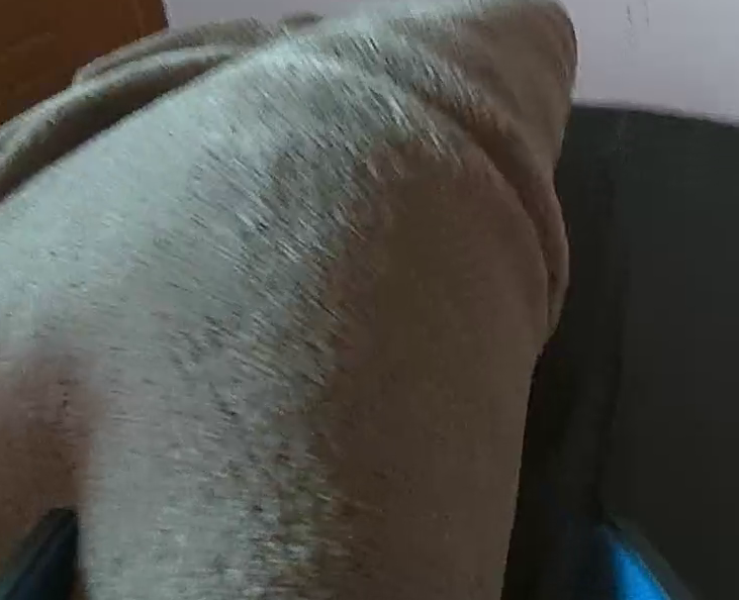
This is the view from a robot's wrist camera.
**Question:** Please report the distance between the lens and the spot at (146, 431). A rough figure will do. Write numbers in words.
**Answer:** eighty-five millimetres

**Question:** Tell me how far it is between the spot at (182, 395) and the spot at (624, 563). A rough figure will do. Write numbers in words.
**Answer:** seventy-five millimetres

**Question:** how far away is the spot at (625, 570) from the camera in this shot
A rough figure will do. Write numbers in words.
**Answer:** eighty-nine millimetres

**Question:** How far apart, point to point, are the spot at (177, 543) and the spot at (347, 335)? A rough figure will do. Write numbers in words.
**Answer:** thirty-eight millimetres

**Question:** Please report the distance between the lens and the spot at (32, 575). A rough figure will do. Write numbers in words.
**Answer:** seventy-two millimetres

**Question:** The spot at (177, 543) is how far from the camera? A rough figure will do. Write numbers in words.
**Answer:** seventy-seven millimetres

